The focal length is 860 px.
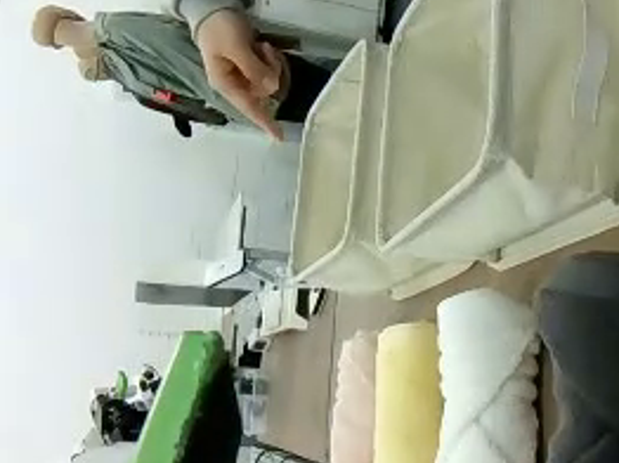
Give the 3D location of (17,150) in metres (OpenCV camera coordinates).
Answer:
(-2.027, -0.508, 5.704)

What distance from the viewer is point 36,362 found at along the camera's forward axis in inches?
204.87

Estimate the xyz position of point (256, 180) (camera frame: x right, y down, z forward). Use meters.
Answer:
(-0.377, -0.348, 6.024)

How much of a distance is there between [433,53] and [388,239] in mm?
194

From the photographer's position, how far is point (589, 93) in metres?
0.53

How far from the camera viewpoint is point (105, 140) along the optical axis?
19.417ft

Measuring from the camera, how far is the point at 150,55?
2.63 metres

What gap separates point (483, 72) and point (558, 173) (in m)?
0.28

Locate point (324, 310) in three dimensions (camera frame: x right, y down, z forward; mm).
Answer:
(36, 206, 2235)

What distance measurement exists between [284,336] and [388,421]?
76.50 inches

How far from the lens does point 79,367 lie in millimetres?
5283

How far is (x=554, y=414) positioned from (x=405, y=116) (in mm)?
308

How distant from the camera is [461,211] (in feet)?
1.94

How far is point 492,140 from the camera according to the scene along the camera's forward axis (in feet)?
1.65

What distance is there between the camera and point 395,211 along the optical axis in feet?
2.53

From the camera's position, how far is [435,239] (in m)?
0.67
